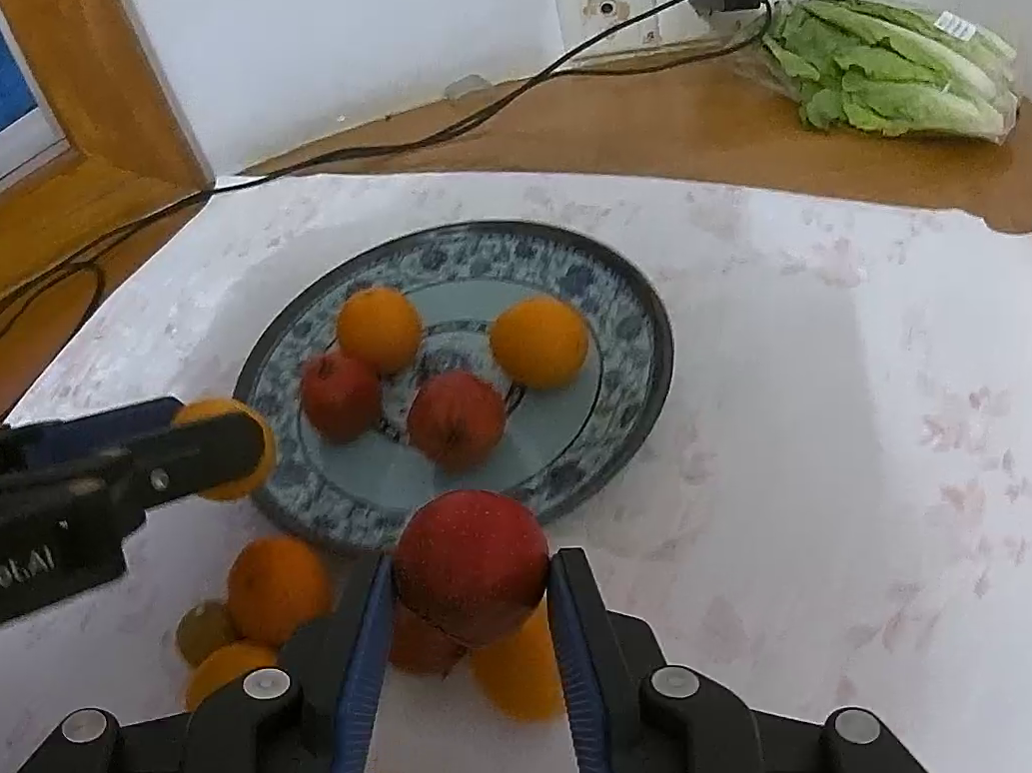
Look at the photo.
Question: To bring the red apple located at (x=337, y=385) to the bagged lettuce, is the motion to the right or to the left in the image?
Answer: right

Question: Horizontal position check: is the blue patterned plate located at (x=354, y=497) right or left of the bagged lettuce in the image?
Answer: left

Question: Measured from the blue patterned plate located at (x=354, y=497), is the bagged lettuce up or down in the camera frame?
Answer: up

